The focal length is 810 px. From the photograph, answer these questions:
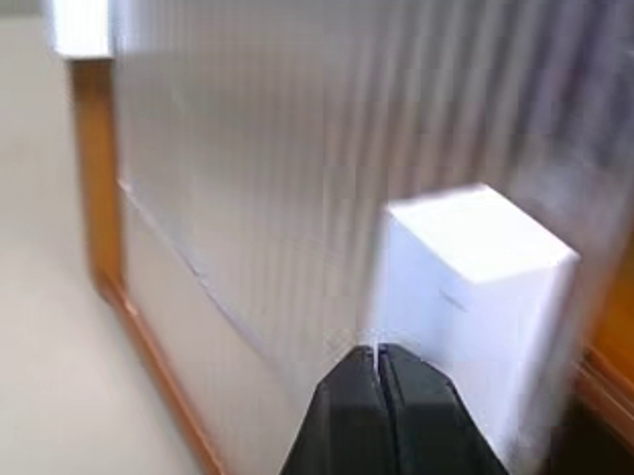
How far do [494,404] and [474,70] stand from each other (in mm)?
49

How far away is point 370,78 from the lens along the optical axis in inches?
5.31

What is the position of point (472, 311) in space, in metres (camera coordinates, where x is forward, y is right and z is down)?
(0.095, 0.018, 0.009)

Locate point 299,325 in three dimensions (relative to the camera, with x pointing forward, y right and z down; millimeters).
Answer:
(163, -3, 18)

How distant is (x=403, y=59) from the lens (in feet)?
0.435

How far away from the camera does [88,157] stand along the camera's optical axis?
31.1cm

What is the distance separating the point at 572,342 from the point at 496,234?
26mm

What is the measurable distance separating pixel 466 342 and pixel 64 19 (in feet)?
0.694

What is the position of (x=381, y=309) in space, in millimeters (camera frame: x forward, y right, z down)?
(110, 9, 10)

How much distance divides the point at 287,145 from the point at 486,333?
0.069 meters

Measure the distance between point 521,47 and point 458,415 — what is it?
0.054 m

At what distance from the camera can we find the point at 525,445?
0.360 feet

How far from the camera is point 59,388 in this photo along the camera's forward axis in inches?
12.40

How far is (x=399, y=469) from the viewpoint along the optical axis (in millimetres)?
76

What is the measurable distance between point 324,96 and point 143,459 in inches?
7.57

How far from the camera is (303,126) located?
14.7 centimetres

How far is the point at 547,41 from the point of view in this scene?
109 millimetres

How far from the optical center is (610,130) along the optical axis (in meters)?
0.105
